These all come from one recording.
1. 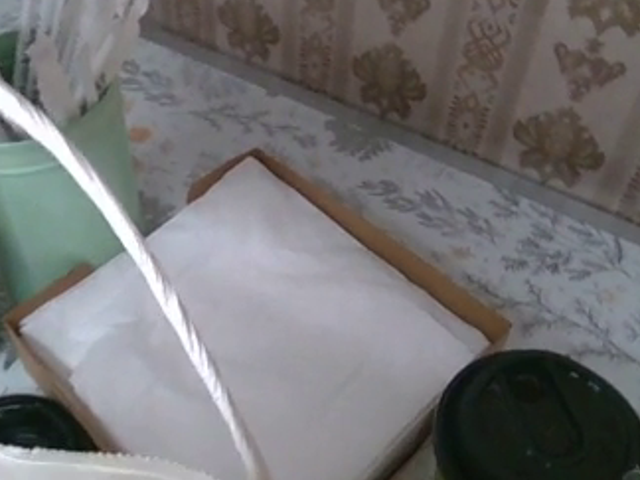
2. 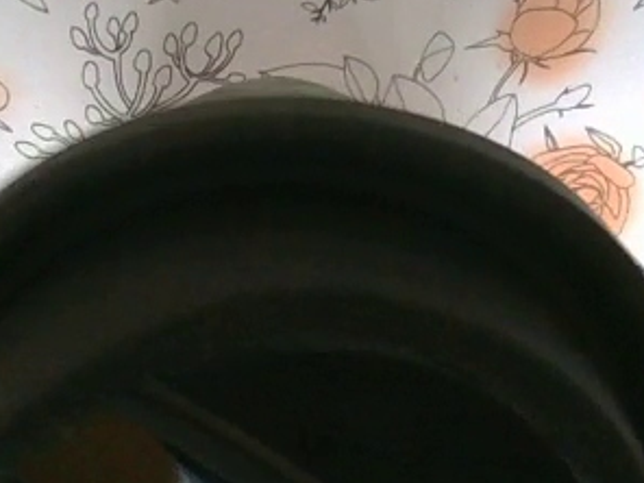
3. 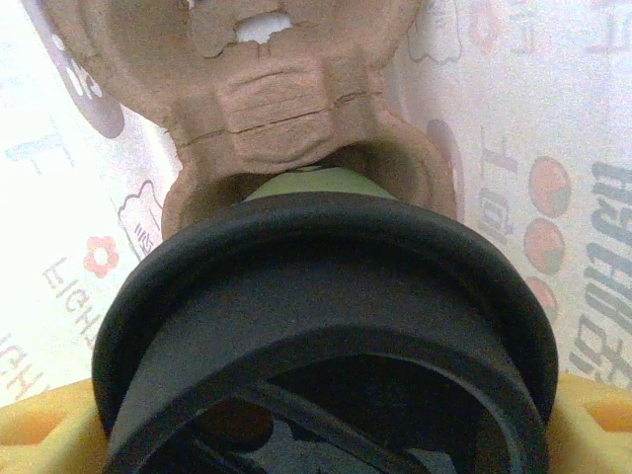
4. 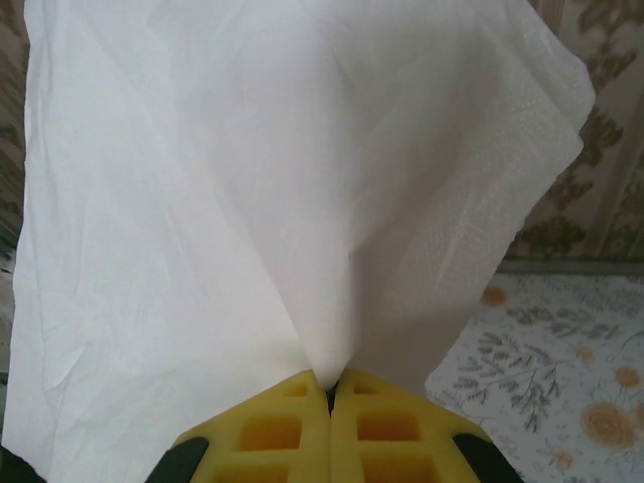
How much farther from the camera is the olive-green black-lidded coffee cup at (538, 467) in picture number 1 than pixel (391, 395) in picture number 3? 245 millimetres
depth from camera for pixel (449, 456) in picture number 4 58 millimetres
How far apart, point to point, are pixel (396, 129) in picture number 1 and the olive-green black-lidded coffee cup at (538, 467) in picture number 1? 378 millimetres
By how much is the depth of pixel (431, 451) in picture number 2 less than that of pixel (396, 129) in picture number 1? 560 millimetres
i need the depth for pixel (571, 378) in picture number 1 349 millimetres
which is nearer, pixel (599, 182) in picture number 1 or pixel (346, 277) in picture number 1 Pixel (346, 277) in picture number 1
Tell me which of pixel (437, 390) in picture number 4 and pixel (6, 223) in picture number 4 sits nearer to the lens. Pixel (437, 390) in picture number 4
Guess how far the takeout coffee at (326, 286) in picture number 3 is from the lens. 57 millimetres
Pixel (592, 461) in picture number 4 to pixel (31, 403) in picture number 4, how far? 410 millimetres
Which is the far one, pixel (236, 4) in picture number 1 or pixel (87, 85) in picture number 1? Pixel (236, 4) in picture number 1
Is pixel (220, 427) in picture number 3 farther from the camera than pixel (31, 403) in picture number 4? No
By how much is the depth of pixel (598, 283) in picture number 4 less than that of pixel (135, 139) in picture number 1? 171 millimetres
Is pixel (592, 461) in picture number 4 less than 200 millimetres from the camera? No
